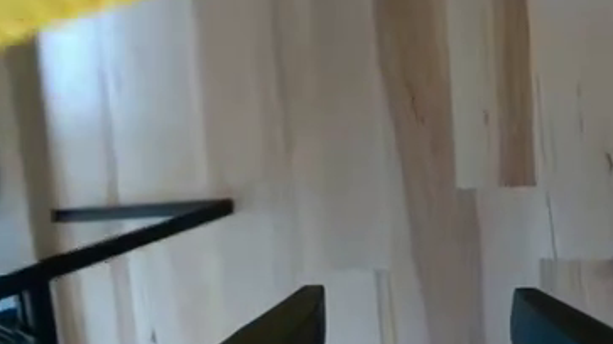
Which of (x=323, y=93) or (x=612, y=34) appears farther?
(x=323, y=93)

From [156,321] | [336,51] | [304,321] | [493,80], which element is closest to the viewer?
[304,321]

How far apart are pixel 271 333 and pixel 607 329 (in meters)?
0.053

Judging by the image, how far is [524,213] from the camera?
0.287m

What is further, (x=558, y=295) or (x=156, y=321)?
(x=156, y=321)

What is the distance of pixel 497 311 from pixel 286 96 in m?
0.187

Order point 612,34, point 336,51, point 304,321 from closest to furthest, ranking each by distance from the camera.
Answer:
1. point 304,321
2. point 612,34
3. point 336,51

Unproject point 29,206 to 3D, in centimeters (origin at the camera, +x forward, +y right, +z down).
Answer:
(26.5, -12.4, 1.7)

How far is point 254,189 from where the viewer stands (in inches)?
14.91

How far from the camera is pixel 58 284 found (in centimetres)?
48.8

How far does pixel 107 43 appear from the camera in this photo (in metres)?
0.439

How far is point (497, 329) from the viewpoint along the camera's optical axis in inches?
11.68

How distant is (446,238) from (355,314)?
0.262 ft

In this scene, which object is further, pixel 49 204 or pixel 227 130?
pixel 227 130

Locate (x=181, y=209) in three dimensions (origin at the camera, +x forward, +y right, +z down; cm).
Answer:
(41.3, -8.9, 2.9)

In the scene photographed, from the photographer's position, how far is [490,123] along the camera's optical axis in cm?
29.5

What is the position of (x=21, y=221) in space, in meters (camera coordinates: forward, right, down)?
(0.266, -0.129, 0.023)

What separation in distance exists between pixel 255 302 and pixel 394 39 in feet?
0.653

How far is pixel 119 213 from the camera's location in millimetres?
444

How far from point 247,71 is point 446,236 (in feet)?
0.562

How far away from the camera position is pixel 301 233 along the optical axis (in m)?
0.361

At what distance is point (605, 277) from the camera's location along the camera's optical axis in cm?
26.6

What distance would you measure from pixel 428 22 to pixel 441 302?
16.3 centimetres
